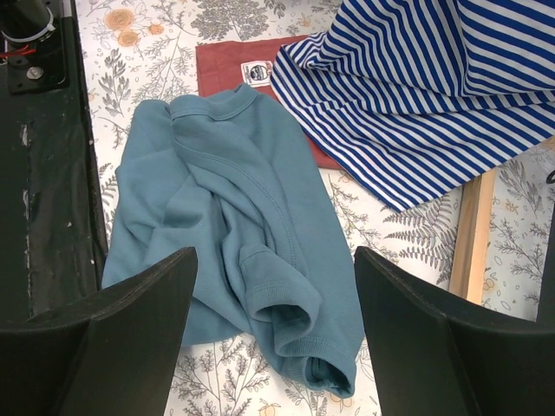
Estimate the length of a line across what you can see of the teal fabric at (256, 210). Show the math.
True size ≈ 24.3 cm
Opposite edges: (217, 340), (286, 113)
Apparent size = √((286 - 217)² + (340 - 113)²) = 237 px
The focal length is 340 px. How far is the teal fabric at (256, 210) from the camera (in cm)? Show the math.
Distance from the camera = focal length · true size / apparent size = 340 · 24.3 / 237 = 34.9 cm
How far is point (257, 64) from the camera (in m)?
0.433
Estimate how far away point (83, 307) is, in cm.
8.1
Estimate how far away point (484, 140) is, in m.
0.331
